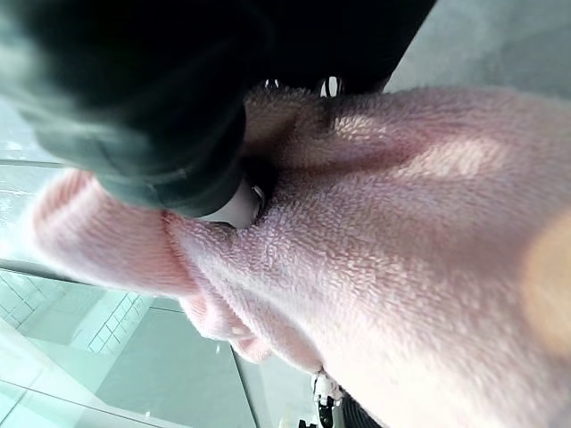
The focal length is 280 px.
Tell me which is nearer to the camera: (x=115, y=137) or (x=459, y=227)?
(x=115, y=137)

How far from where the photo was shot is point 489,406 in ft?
0.238

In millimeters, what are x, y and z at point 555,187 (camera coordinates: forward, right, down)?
(81, 82, -11)

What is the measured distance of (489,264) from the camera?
0.087m

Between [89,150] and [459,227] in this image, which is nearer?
[89,150]

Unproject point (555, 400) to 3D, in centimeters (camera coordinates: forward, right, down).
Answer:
(6.8, 7.0, 4.3)

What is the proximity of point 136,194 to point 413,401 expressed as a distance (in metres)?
0.110

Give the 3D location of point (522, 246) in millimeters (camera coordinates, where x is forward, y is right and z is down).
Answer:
(82, 72, 6)

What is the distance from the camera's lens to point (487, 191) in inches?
3.43

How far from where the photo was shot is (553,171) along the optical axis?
0.082 metres

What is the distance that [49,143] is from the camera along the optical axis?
0.069 m

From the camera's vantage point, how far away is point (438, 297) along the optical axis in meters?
0.078

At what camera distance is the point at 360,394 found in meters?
0.099

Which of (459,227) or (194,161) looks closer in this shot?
(194,161)

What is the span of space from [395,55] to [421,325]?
3.13 inches

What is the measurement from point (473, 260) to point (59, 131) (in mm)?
122

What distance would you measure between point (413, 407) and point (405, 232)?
0.187 feet

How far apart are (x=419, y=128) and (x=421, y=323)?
0.201 ft

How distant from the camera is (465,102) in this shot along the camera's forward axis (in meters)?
0.095

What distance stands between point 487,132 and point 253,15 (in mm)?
81

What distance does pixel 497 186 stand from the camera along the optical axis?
86 millimetres
